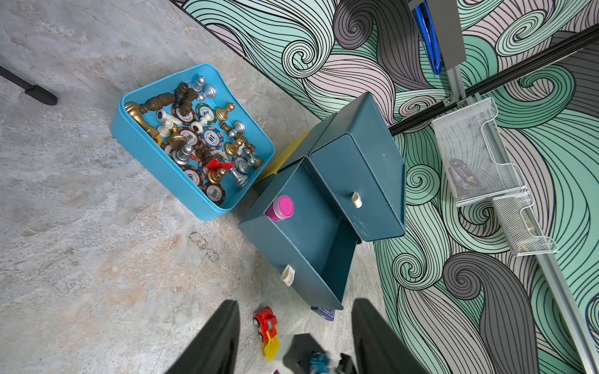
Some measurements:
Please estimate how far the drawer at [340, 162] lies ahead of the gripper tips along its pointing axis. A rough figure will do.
23 cm from the fingertips.
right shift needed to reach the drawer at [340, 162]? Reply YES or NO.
YES.
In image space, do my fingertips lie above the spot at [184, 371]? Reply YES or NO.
YES.
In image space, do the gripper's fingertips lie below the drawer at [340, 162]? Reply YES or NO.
YES.
